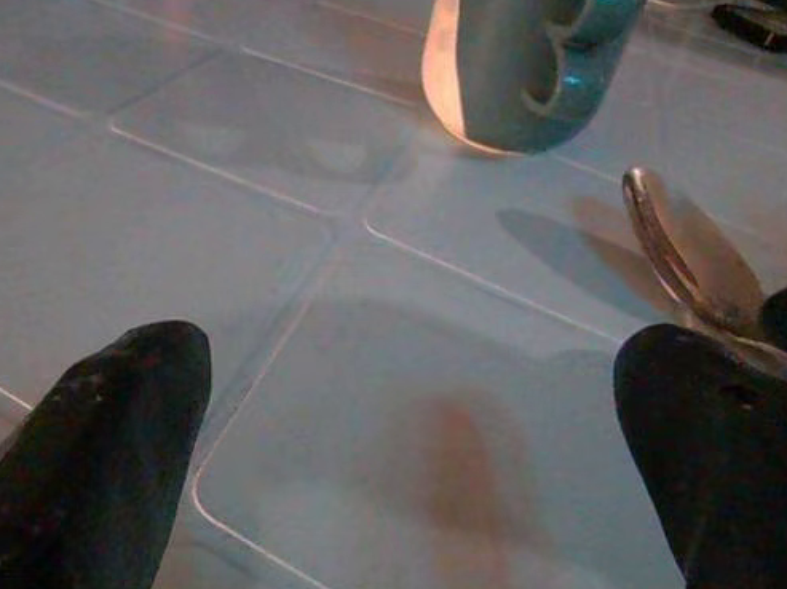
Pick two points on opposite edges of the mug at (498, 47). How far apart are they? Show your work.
Real size ≈ 7.0 cm
Edges: (425, 47), (624, 47)
Apparent size = 624 - 425 = 199 px
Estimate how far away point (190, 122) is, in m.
0.226
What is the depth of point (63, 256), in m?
0.162
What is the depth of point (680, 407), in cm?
8.2
